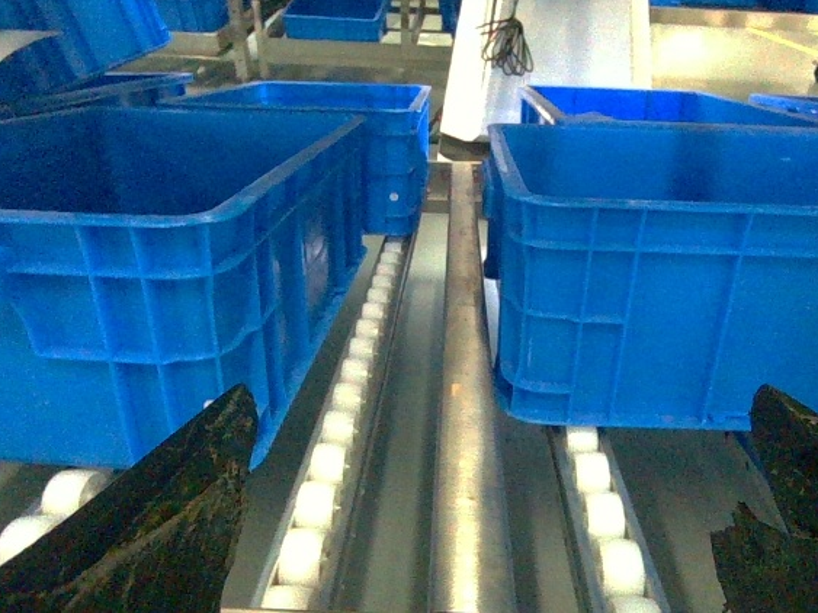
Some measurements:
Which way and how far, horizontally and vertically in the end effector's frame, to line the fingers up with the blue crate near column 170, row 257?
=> 14.6 centimetres to the left, 6.4 centimetres down
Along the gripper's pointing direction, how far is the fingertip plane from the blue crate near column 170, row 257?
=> About 17.2 centimetres
